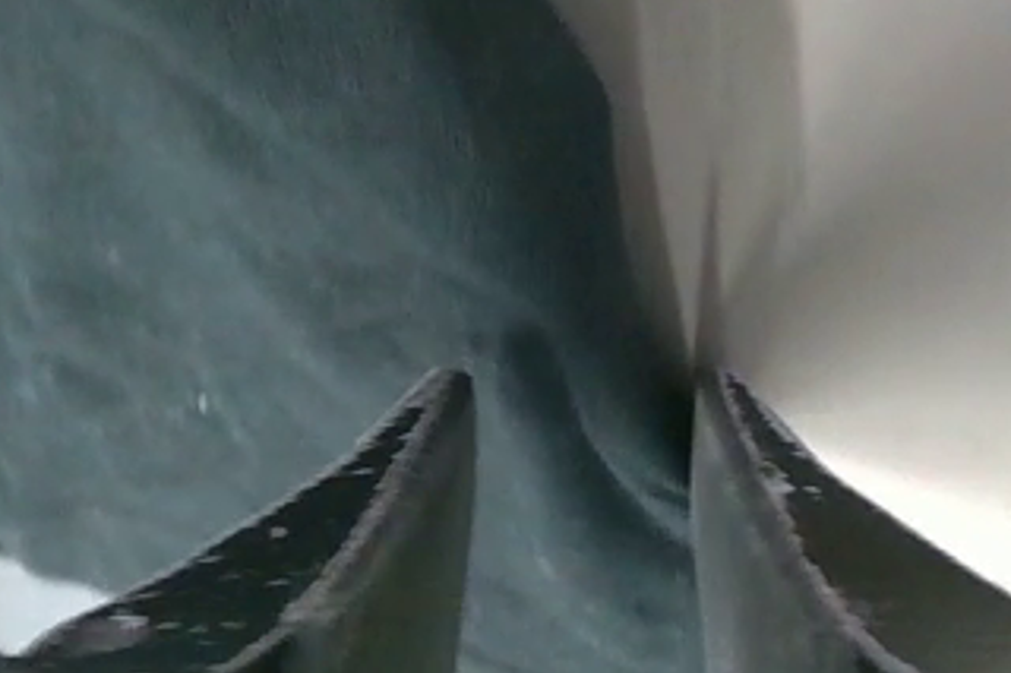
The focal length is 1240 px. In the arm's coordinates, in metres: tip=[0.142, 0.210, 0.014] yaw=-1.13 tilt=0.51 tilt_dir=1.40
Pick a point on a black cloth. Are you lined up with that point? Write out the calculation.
Black cloth: pixel (96, 86)
Going straight down, the gripper lands at: (581, 390)
Error right in the image: about -0.068 m
Error up in the image: about 0.025 m
Image right, in the arm's axes = (cos(yaw), sin(yaw)) = (cos(-1.13), sin(-1.13)) = (0.427, -0.904)
Image up, in the arm's axes = (-sin(yaw), cos(yaw)) = (0.904, 0.427)
Move = error right * image right + error up * image up = -0.068 * (0.427, -0.904) + 0.025 * (0.904, 0.427) = (-0.006, 0.072) m
Goal = tip + move = (0.142, 0.210) + (-0.006, 0.072) = (0.136, 0.282) m
Distance to move = sqrt((-0.006)^2 + 0.072^2) = 0.072 m
Lined up (within 0.02 m)? 0.072 >= 0.02, so no
